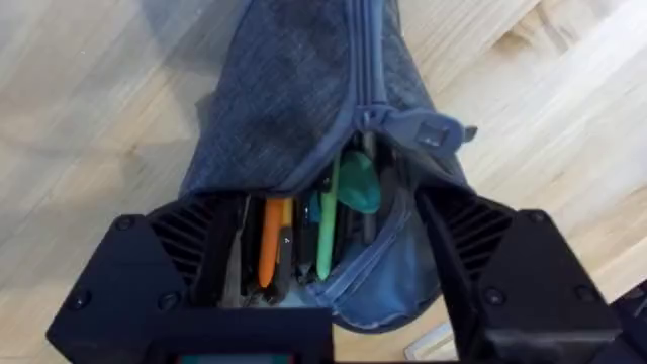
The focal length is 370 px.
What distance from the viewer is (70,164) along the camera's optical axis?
8.47 inches

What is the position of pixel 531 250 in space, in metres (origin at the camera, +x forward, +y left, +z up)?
(0.124, -0.068, -0.025)

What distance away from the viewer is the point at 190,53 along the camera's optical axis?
0.654 ft

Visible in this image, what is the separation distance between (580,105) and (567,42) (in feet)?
0.186

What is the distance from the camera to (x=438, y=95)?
24.7 cm

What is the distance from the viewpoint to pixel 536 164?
30.1 cm

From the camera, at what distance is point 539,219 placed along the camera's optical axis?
138 millimetres

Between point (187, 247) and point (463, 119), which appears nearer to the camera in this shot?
point (187, 247)

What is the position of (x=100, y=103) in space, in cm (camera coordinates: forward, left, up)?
(20.2, 12.4, 4.0)

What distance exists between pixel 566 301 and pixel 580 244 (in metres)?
0.329

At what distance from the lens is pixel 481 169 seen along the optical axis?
290 millimetres

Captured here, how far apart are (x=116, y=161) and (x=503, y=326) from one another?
21.7 centimetres

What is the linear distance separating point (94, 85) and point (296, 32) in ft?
0.366

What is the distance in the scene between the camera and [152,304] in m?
0.108

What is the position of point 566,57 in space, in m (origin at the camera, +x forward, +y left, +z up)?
(0.255, -0.165, 0.083)

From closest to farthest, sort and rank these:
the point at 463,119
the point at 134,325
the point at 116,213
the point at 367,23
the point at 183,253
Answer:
the point at 134,325 < the point at 183,253 < the point at 367,23 < the point at 116,213 < the point at 463,119

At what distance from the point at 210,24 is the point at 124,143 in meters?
0.086

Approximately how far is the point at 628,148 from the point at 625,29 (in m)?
0.112

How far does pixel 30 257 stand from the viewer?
0.239 metres

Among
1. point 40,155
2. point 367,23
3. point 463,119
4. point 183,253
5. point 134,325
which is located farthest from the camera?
point 463,119

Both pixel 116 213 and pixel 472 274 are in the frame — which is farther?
pixel 116 213

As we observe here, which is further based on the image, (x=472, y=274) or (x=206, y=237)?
(x=206, y=237)

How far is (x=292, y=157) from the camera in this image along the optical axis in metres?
0.180
